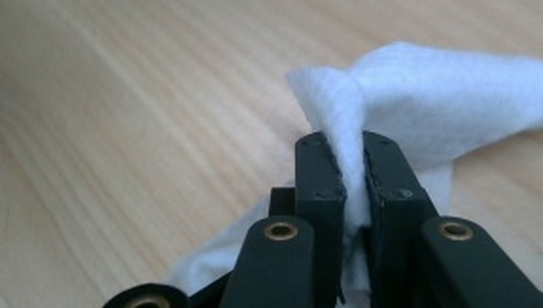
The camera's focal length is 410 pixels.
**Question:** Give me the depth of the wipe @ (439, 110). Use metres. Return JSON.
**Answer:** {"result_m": 0.095}

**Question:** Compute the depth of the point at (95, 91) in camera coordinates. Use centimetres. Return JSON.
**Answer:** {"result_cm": 14.6}

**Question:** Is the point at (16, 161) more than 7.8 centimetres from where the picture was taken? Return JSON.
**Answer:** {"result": true}

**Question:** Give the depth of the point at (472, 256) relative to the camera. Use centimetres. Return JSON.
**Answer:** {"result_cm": 6.1}

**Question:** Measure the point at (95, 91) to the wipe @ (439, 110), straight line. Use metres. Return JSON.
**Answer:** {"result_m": 0.113}

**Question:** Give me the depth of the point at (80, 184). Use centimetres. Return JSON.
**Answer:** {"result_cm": 13.1}

